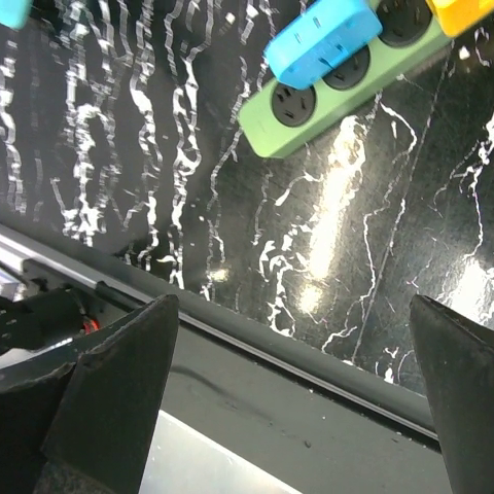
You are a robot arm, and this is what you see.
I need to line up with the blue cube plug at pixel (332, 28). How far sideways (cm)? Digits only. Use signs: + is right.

2.1

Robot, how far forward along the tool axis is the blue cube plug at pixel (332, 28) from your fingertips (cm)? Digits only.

14.6

